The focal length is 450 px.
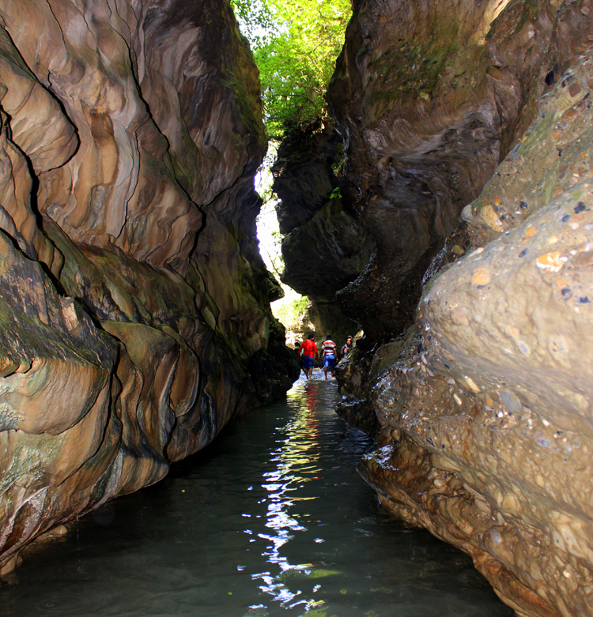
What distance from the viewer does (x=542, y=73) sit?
4.28m

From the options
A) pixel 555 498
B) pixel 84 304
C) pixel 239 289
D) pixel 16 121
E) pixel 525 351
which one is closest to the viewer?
pixel 525 351

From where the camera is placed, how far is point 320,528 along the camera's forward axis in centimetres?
424

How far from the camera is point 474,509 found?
3.57m

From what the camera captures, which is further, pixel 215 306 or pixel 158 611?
pixel 215 306

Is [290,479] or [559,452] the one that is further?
[290,479]

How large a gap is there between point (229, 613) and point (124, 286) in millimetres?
3988

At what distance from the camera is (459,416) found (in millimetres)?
3348

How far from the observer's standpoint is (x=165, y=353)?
5.34 meters

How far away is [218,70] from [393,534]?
828 centimetres

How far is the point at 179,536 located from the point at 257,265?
35.3 ft

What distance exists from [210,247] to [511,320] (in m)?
8.78

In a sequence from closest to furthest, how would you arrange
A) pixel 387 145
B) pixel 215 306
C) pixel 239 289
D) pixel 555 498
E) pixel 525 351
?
pixel 525 351
pixel 555 498
pixel 387 145
pixel 215 306
pixel 239 289

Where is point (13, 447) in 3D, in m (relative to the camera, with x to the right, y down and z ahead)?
(-1.96, 0.96, 3.08)

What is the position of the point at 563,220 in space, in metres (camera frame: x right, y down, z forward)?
(1.19, -0.39, 1.98)

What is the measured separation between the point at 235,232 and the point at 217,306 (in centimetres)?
284

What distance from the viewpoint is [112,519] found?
4.41 metres

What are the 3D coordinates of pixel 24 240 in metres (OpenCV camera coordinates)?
(-2.16, -0.54, 3.53)

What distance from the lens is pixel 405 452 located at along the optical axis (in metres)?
4.69

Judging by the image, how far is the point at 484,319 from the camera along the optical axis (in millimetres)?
2268

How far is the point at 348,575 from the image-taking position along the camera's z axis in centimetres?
339

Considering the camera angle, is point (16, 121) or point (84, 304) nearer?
point (16, 121)

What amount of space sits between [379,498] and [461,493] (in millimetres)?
1313
